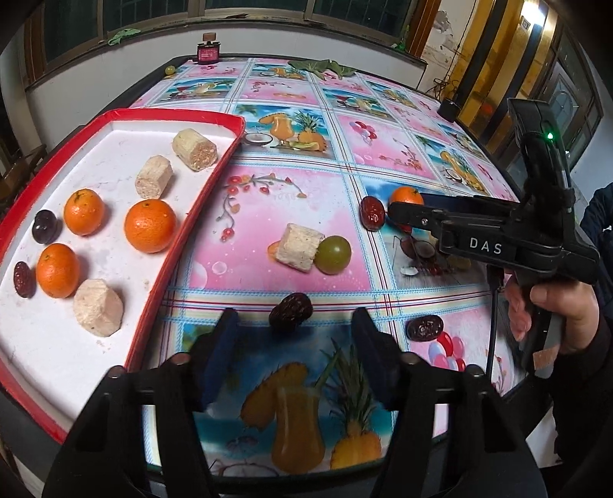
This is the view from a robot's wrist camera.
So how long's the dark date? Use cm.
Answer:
2.7 cm
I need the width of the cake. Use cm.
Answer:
2.4 cm
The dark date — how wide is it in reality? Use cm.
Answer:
1.7 cm
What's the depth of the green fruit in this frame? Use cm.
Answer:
14.5 cm
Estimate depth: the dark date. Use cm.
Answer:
12.7 cm
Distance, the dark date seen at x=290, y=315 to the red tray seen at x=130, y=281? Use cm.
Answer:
10.7 cm
